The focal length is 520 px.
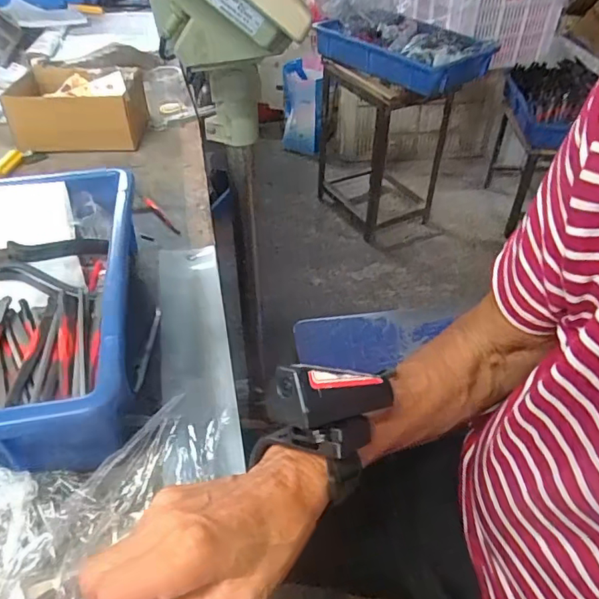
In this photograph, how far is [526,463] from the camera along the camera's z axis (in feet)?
0.95

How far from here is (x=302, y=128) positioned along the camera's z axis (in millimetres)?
1949

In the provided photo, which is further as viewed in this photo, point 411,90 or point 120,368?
point 411,90

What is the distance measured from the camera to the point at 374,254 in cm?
155.4

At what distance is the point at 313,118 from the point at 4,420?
1.79 m

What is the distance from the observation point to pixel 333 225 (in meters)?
1.64

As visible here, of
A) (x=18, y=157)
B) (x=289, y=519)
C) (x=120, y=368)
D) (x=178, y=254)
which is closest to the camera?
(x=289, y=519)

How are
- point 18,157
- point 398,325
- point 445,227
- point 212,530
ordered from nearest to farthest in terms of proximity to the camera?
point 212,530 → point 18,157 → point 398,325 → point 445,227

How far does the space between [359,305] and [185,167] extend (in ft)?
2.79

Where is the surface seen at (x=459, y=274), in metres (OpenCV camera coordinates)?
(0.458, -0.072, 1.482)

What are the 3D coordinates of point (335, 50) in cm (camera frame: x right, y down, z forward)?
(9.6, -67.3, 139.8)

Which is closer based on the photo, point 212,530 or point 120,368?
point 212,530

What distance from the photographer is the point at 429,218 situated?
5.348 feet

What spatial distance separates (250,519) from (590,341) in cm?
18.1

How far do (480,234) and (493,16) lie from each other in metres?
0.63

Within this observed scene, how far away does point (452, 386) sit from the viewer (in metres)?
0.36

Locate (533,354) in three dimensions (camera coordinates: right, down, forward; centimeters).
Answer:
(16.4, 3.8, 36.3)

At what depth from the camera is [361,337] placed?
1.14 metres

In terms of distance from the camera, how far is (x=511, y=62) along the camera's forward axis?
1.65 meters

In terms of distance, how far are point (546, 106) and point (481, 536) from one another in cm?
127.7

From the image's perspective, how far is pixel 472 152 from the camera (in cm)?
197.3

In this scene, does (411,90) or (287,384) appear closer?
(287,384)

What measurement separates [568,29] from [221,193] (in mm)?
1625
